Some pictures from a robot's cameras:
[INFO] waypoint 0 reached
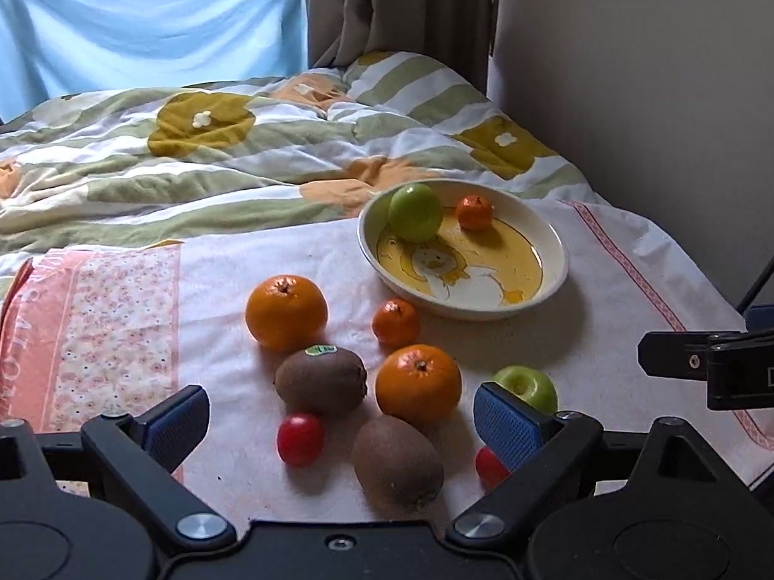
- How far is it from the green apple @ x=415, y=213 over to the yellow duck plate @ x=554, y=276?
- 14.2 centimeters.
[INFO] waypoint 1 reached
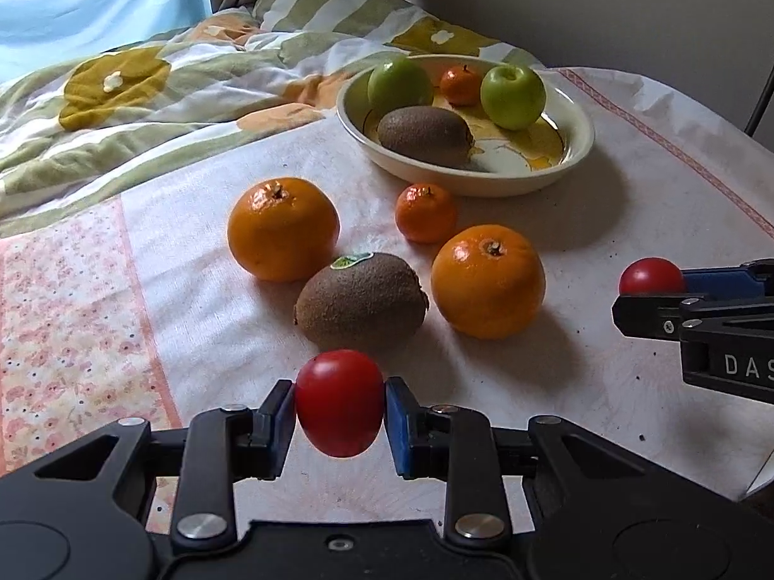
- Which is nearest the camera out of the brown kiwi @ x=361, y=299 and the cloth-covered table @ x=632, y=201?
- The brown kiwi.
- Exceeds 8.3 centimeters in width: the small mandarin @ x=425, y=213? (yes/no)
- No.
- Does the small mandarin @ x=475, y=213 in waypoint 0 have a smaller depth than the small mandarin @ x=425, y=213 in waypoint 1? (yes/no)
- No.
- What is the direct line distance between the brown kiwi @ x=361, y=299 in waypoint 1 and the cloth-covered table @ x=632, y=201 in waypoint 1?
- 24.2 centimeters.
